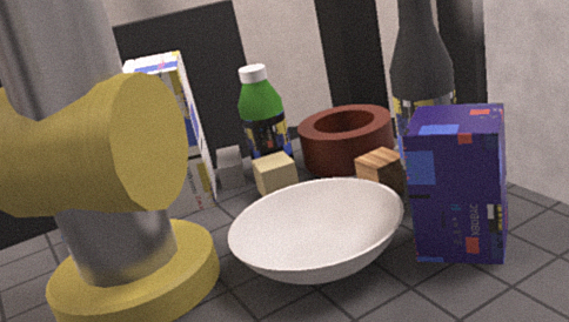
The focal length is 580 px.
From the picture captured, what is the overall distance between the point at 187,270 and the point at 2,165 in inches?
6.14

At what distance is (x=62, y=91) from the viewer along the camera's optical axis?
0.440 m

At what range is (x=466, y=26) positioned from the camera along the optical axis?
99.50 inches

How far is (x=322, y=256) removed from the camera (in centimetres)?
52.8

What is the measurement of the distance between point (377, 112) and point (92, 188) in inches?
14.98

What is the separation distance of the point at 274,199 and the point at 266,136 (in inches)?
4.91

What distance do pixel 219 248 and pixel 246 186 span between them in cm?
13.6

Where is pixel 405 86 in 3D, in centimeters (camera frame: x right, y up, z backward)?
(11.0, 6.9, -52.8)

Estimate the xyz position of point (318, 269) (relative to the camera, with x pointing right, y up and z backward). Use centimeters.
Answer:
(2.6, -8.4, -44.7)

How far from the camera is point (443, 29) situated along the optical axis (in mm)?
2666

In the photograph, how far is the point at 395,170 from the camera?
605mm

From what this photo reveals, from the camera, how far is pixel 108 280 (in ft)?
1.629

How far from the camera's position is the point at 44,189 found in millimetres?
456

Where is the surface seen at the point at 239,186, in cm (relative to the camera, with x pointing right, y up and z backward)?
(-5.3, -3.0, -71.1)

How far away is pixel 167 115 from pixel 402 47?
0.213m

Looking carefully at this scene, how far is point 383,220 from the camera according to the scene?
531 mm

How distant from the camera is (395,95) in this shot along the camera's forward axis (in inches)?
21.43

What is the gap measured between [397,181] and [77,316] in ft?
1.068
